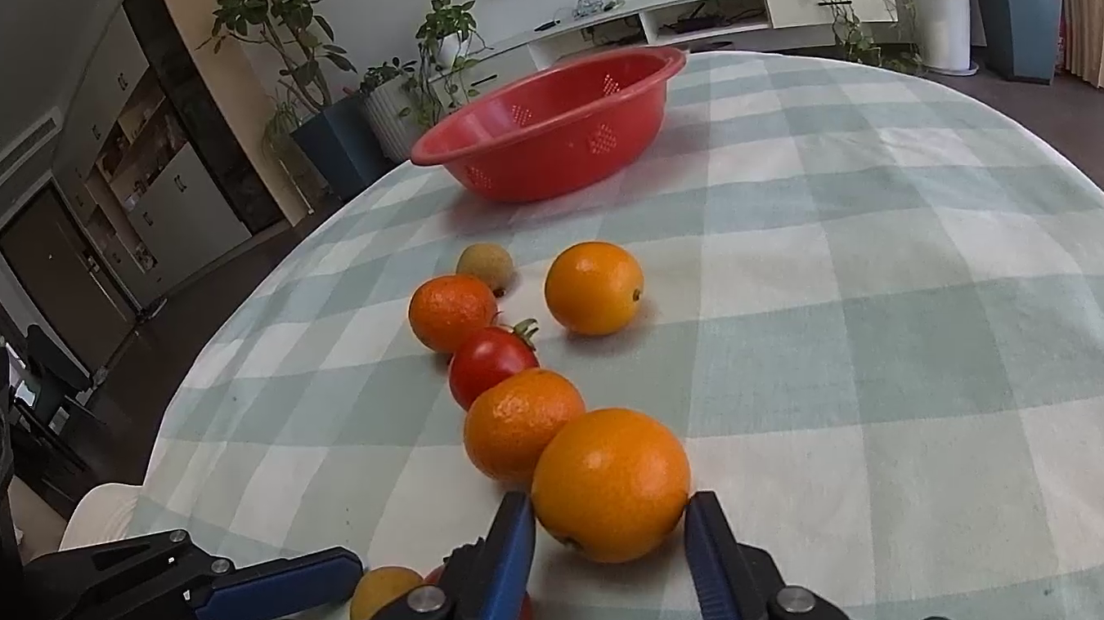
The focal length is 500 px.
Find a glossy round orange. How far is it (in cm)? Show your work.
Position in the image: (612, 481)
Edge pixels: (575, 547), (650, 418)
Size in pixels = √((650 - 575)² + (547 - 418)²) = 149 px
Real size ≈ 3.7 cm
Distance from the camera = focal length × real size / size in pixels = 500 × 3.7 / 149 = 12.4 cm
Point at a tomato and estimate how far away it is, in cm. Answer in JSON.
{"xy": [490, 355], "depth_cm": 16.7}
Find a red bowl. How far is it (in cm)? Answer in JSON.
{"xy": [558, 131], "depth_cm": 24.1}
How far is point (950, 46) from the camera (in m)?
1.297
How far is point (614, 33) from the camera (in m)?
1.890
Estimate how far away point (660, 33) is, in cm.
175.5
